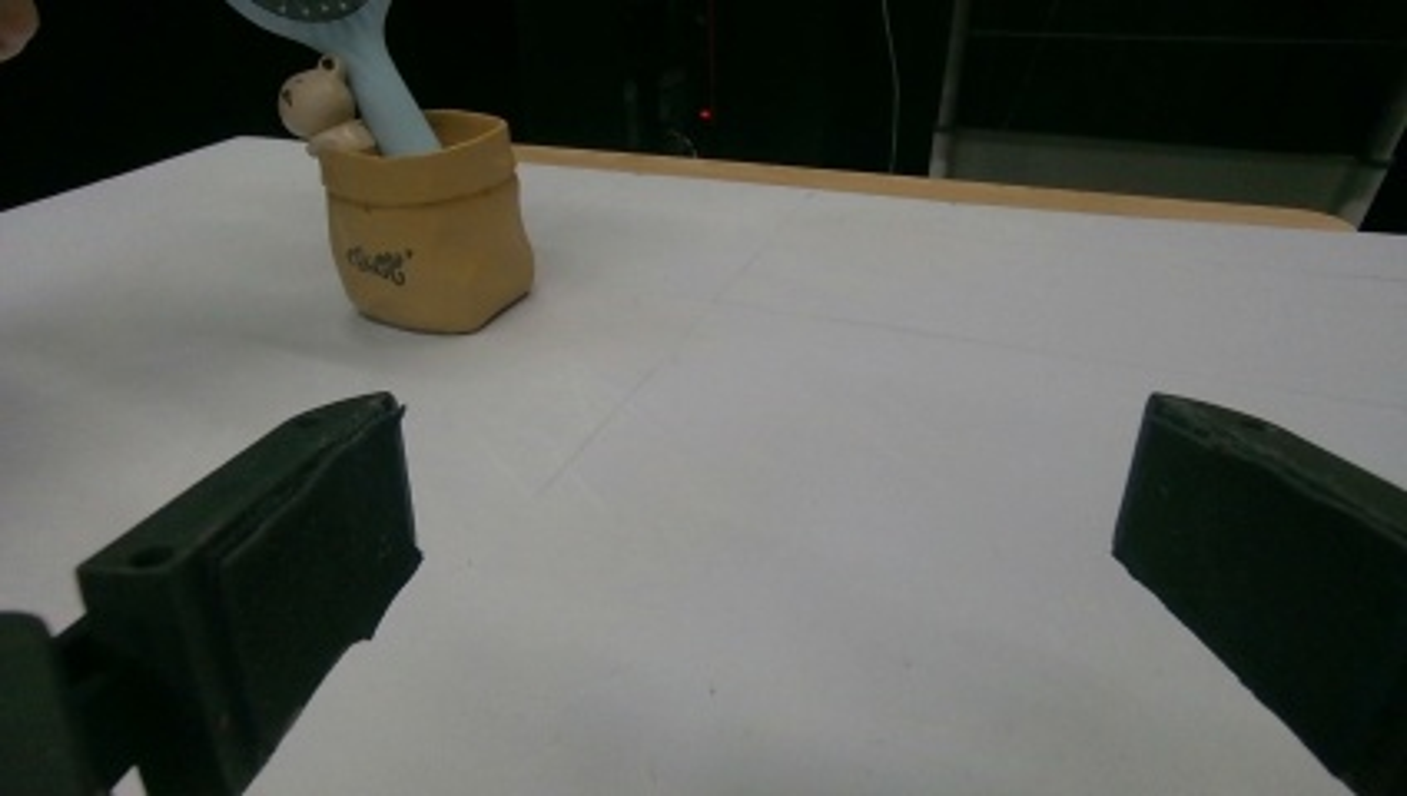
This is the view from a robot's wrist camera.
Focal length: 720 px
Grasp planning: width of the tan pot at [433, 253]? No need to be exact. 77 millimetres
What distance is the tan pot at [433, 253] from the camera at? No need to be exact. 283 millimetres
